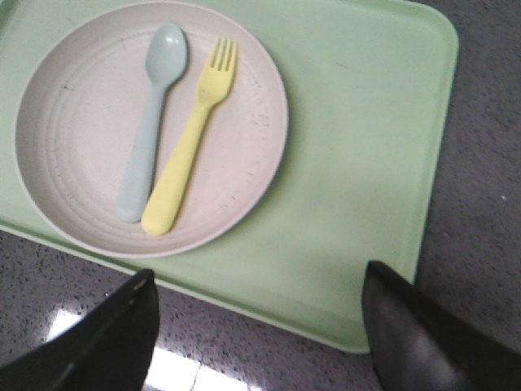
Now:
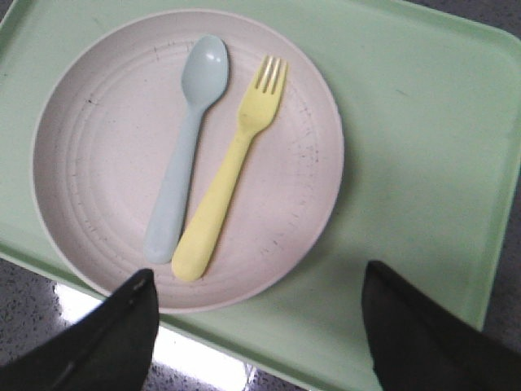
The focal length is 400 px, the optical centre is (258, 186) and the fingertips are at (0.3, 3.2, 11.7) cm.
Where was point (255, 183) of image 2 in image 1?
[214, 148]
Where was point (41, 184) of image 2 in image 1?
[24, 160]
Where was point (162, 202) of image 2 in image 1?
[131, 169]
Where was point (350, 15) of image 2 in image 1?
[293, 1]
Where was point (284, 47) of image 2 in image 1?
[234, 30]
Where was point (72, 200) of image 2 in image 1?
[52, 173]
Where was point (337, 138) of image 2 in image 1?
[282, 104]
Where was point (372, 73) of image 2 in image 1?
[314, 50]
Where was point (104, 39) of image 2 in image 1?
[75, 31]
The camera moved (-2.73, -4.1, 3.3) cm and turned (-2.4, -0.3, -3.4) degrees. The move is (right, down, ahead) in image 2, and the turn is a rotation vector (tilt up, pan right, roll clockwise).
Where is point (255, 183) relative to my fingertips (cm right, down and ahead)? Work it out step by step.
Match in image 1: (214, 148)
Lens distortion: small
Corrected for the turn = (214, 148) rotated by (2.4, 0.3, 3.4) degrees = (219, 129)
Shift in y = 129 - 183 = -54 px
Pixels from centre = 129 - 186 = -57 px
Depth = (focal length * move down - pixels from centre * move ahead) / shift = (400 * (-4.1) - (-57) * 3.3) / (-54) = (-1640 - (-188.1)) / (-54) = -1451.9 / (-54) = 26.9 cm
Right of the camera = (x - centre x) * depth / focal length = (255 - 258) * 26.9 / 400 = -0.2 cm
Down from the camera = (y - centre y) * depth / focal length = (183 - 186) * 26.9 / 400 = -0.2 cm
Offset = (right, down, depth) - fingertips = (-0.2, -0.2, 26.9) - (0.3, 3.2, 11.7) = (-0.5, -3.4, 15.2) cm
Between the fingers? no
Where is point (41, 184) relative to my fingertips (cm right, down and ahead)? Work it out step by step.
Match in image 1: (24, 160)
Lens distortion: small
Corrected for the turn = (24, 160) rotated by (2.4, 0.3, 3.4) degrees = (28, 129)
Shift in y = 129 - 184 = -55 px
Pixels from centre = 129 - 186 = -57 px
Depth = (focal length * move down - pixels from centre * move ahead) / shift = (400 * (-4.1) - (-57) * 3.3) / (-55) = (-1640 - (-188.1)) / (-55) = -1451.9 / (-55) = 26.4 cm
Right of the camera ~ -14.1 cm
Down from the camera ~ -0.1 cm
Offset = (right, down, depth) - fingertips = (-14.1, -0.1, 26.4) - (0.3, 3.2, 11.7) = (-14.4, -3.3, 14.7) cm
Between the fingers? no
